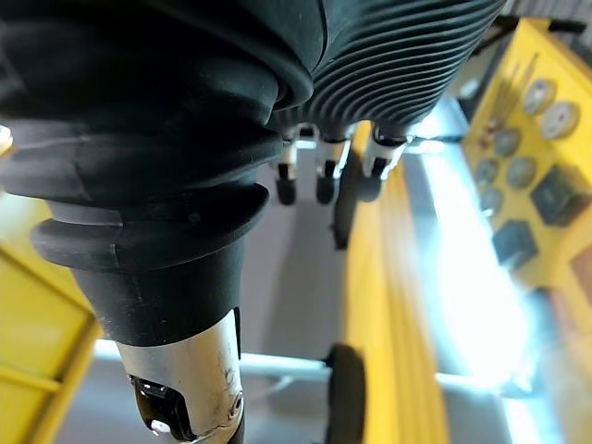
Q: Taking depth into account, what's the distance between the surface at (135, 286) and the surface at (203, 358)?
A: Best guess: 0.031m.
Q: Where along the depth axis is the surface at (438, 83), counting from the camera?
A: Roughly 0.083m from the viewpoint.
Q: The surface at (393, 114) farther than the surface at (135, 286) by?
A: The gap is 0.031m.
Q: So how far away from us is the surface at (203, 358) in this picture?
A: It's about 0.081m away.
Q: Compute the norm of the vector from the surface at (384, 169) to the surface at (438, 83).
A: They're about 0.066m apart.
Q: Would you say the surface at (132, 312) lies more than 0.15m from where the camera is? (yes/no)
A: No.
